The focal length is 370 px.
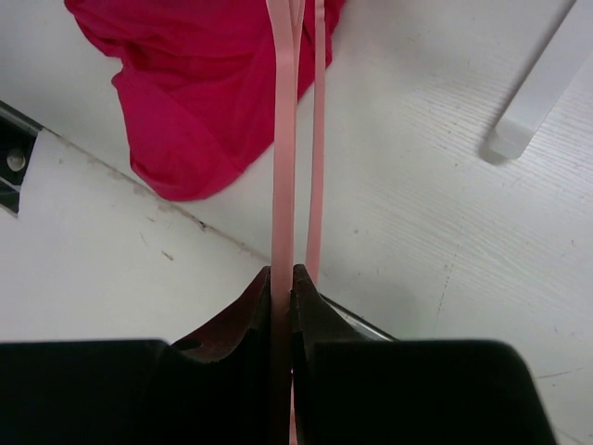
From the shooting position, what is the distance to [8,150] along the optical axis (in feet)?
1.552

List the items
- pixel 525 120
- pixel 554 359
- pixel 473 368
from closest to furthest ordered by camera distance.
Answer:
pixel 473 368 < pixel 525 120 < pixel 554 359

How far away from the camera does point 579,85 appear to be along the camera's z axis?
29.8 cm

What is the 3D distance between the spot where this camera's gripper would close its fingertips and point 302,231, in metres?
0.226

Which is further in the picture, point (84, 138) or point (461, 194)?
point (84, 138)

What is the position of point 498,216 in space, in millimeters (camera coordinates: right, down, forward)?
(178, -8, 323)

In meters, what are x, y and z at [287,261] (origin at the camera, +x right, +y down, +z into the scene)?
(-0.004, 0.013, 0.130)

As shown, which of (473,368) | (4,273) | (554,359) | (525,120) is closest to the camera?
(473,368)

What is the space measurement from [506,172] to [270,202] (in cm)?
22.3

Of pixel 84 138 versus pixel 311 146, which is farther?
pixel 84 138

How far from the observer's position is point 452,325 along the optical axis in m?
0.343

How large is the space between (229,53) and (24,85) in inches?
11.79

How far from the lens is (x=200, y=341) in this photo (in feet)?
0.249

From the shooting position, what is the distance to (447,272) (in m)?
0.340

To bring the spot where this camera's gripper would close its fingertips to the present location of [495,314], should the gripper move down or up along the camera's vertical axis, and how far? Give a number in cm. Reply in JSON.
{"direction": "down", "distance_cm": 6.2}

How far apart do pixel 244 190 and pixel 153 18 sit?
197 millimetres

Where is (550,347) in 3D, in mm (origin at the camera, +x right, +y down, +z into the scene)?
(223, 108, 320)

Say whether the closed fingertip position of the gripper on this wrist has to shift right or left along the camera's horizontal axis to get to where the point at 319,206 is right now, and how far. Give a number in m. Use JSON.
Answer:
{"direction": "right", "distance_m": 0.026}

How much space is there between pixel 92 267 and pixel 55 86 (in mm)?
229

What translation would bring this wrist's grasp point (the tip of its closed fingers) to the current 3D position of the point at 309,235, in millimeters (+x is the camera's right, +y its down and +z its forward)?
(17, -8, 222)

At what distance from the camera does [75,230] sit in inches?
18.03

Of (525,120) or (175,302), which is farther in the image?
(175,302)

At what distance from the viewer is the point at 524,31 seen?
305mm

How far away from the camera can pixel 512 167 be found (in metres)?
0.317

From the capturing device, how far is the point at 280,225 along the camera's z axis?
0.431ft

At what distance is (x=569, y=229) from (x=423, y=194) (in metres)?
0.123

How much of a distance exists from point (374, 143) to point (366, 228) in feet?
0.269
